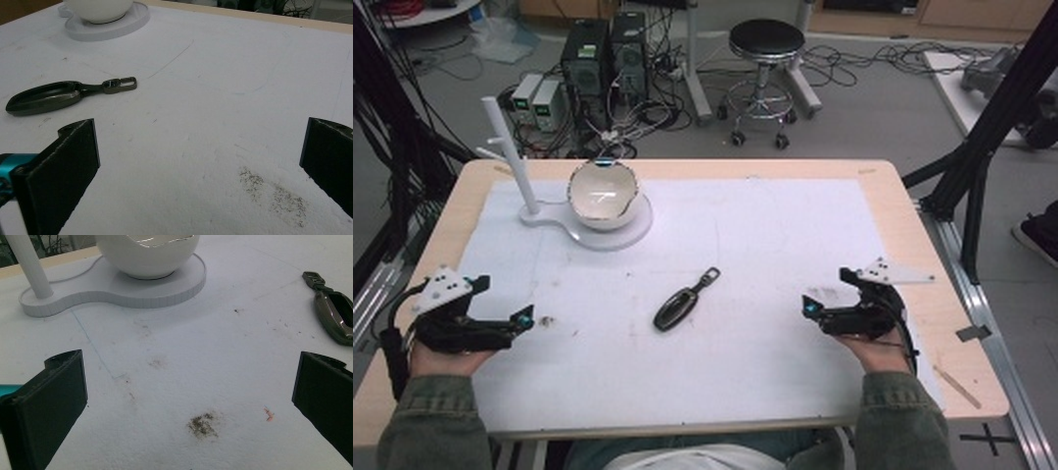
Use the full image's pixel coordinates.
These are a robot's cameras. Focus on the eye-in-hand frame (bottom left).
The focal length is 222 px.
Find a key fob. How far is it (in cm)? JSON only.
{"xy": [341, 317], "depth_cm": 24.1}
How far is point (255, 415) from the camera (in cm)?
17.7
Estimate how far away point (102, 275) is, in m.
0.308
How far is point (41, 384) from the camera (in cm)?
6.5
